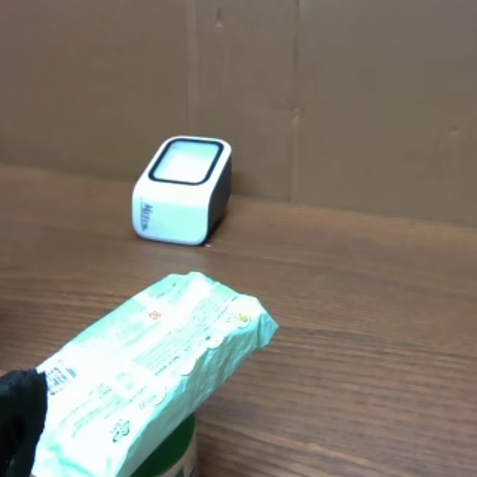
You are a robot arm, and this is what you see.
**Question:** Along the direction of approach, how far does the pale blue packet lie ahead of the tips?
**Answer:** 0.083 metres more.

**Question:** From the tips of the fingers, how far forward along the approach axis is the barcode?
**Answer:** 0.082 metres from the fingertips.

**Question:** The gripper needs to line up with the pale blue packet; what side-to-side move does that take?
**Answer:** Maybe 0.060 metres to the left.

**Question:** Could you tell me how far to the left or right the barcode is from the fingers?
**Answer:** My estimate is 0.087 metres to the left.

